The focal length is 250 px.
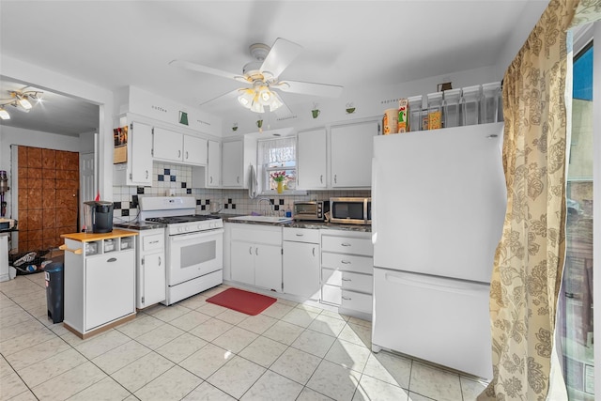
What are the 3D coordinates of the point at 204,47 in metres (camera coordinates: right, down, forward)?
(-0.80, -1.28, 2.08)

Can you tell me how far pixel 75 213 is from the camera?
16.9ft

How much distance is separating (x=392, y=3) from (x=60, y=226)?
6.55m

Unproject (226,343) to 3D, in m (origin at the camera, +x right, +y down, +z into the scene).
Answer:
(-0.63, 1.23, 2.15)

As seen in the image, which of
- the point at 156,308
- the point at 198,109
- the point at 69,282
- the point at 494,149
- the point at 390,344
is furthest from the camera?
the point at 198,109

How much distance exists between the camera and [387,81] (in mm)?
2721

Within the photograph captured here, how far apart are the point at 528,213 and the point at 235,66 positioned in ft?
8.15

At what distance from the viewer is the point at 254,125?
3723 mm

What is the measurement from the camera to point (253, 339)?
7.25 ft

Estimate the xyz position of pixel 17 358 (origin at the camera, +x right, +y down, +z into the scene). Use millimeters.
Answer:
(-2174, 1212, 1917)

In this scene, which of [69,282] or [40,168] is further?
[40,168]

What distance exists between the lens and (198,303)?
9.57ft

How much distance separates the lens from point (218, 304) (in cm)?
288

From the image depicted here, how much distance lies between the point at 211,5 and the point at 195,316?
8.95 ft

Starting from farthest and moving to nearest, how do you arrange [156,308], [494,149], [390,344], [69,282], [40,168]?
[40,168] > [156,308] > [69,282] > [390,344] > [494,149]

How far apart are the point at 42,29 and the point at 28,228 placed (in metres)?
4.33

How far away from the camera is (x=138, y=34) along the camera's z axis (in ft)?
6.35

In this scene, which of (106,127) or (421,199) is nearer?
(421,199)

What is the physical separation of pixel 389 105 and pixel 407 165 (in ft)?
4.07

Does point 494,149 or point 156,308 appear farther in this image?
point 156,308

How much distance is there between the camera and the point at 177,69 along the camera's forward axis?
8.12 ft

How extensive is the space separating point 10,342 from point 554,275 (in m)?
3.79

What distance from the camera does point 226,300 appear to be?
295 cm
